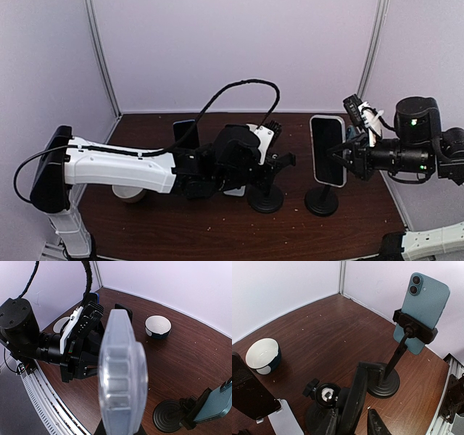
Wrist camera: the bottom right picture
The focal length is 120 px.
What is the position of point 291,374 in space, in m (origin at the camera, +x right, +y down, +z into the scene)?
(-0.173, 0.066, 0.319)

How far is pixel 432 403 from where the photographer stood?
301 mm

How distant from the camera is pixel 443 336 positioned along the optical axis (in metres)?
0.43

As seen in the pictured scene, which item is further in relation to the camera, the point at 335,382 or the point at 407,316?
the point at 335,382

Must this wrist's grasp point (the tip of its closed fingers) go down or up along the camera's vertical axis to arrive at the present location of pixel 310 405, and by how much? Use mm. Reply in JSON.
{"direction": "down", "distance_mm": 81}

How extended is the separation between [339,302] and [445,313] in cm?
50.7

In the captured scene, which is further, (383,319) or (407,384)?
(383,319)

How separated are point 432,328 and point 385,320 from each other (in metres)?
0.38

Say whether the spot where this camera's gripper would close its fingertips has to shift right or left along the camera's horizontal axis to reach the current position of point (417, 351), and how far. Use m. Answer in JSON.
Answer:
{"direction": "right", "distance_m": 0.128}

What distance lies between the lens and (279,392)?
28.0 cm

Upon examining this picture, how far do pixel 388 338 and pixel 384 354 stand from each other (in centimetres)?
8.6

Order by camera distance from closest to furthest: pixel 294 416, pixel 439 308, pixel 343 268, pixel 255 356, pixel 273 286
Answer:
pixel 439 308 → pixel 294 416 → pixel 255 356 → pixel 273 286 → pixel 343 268

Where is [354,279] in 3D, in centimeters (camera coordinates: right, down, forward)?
(2.0, -41.1, 61.3)

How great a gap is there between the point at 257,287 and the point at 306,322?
0.888 ft

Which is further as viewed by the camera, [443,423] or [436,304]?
[443,423]

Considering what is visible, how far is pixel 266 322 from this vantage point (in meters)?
0.46

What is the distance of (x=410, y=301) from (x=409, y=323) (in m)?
0.04

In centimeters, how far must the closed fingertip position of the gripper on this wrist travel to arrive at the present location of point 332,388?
3.1

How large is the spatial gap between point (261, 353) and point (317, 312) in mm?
306

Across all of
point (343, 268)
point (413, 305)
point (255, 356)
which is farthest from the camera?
point (343, 268)

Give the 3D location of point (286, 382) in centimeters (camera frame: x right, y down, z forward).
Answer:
(-18.1, 8.4, 30.3)

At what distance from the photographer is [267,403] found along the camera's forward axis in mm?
163

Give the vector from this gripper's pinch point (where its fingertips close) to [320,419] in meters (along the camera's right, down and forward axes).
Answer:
(-0.071, 0.101, 0.148)

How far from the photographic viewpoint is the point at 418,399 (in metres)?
0.31

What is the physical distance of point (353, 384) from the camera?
0.09 meters

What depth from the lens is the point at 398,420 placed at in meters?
0.27

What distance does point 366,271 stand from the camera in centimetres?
53.5
